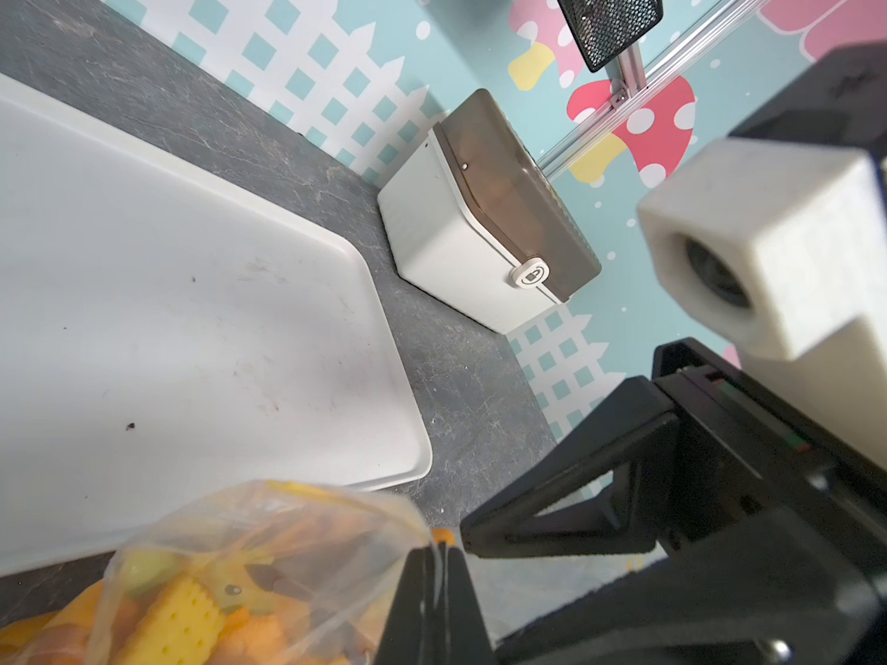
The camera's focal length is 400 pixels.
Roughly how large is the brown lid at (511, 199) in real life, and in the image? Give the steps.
Real size ~ 32.9 cm
Edge pixels: (453, 111), (573, 292)
Size in pixels = sqrt((573 - 453)**2 + (292 - 111)**2) = 217 px
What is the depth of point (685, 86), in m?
0.720
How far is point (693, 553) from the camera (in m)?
0.096
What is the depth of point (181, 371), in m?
0.244
